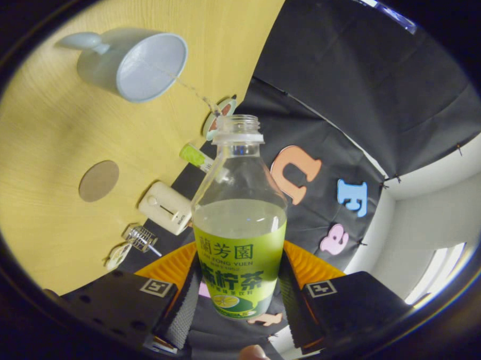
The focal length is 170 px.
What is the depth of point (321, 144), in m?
0.969
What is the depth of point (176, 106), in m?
0.411
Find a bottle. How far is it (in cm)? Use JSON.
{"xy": [239, 203], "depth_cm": 8.9}
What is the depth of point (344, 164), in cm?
101.2
